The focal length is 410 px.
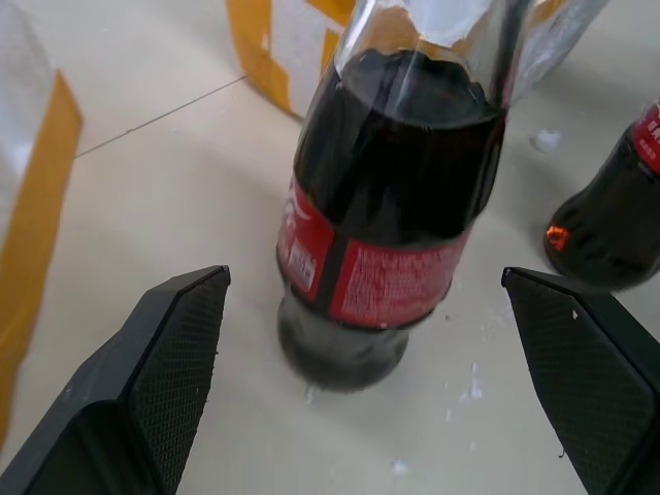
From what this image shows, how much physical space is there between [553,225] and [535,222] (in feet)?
0.052

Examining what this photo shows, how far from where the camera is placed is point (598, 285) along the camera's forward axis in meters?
0.212

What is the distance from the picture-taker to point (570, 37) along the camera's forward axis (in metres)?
0.288

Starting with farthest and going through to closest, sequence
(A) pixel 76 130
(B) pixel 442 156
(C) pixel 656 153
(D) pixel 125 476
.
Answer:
1. (A) pixel 76 130
2. (C) pixel 656 153
3. (B) pixel 442 156
4. (D) pixel 125 476

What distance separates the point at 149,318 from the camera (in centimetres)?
7.1

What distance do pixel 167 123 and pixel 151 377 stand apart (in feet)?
0.756

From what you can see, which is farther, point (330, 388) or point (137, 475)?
point (330, 388)

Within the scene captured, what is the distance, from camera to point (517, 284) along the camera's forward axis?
97 millimetres

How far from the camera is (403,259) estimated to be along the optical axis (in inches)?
4.16

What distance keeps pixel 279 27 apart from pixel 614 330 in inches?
8.57

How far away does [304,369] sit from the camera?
0.563 feet

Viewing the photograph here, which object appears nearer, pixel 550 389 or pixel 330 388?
pixel 550 389

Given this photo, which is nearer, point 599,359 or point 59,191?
point 599,359

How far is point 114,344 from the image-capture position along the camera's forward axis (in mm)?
66

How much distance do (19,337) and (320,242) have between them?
146mm

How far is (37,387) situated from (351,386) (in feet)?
0.420

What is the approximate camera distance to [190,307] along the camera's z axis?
79mm

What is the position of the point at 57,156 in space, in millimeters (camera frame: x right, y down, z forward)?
(-145, -49, 213)

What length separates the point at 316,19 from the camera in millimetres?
198

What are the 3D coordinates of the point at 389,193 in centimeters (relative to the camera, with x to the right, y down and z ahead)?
(1.4, -1.3, 9.6)

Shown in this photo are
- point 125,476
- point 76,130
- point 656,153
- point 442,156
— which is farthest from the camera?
point 76,130

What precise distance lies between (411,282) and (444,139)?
0.132ft

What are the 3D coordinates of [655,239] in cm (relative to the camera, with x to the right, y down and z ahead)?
(15.0, -0.4, 18.4)
